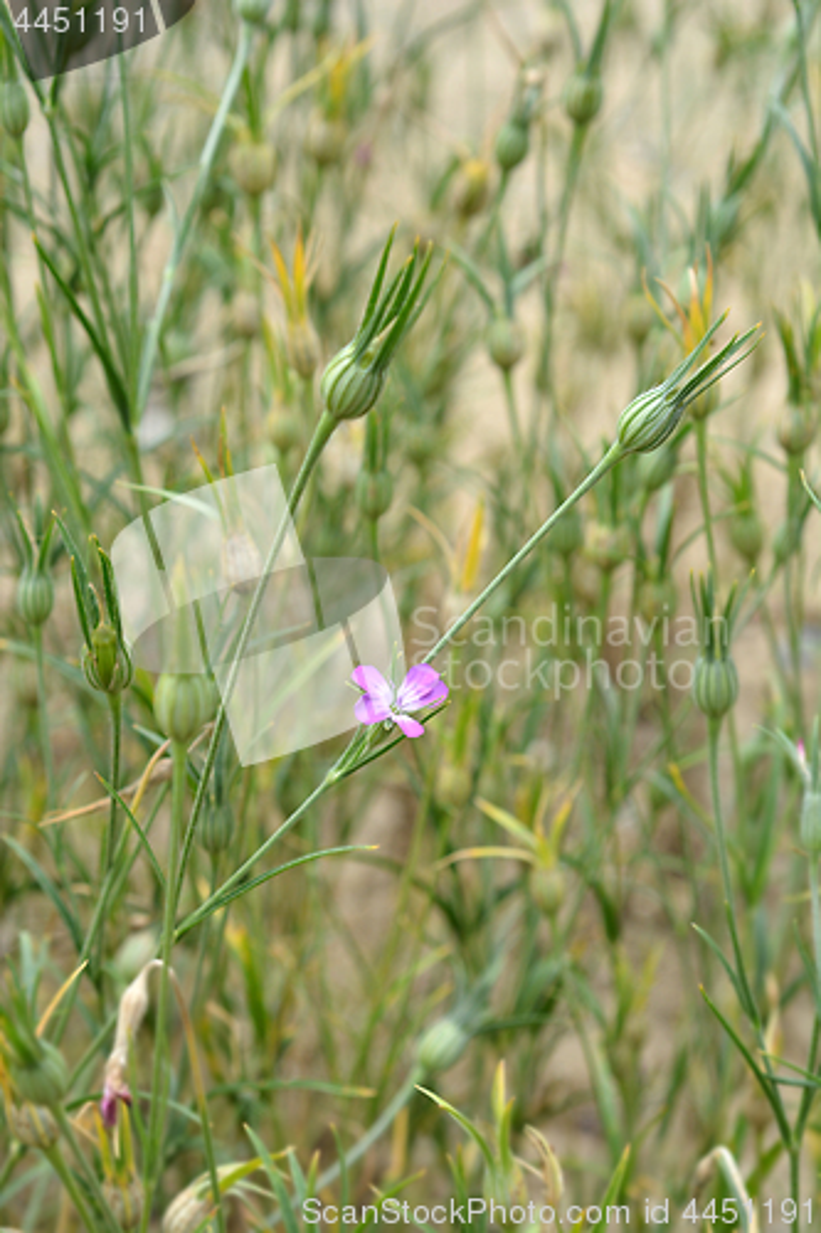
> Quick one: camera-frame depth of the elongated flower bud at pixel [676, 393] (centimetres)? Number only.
37.2
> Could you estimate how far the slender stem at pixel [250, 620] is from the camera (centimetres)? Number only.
36.1
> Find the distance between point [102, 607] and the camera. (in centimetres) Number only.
38.4
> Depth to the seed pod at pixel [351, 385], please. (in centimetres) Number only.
37.1
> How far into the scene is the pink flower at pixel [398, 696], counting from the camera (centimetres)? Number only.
37.4
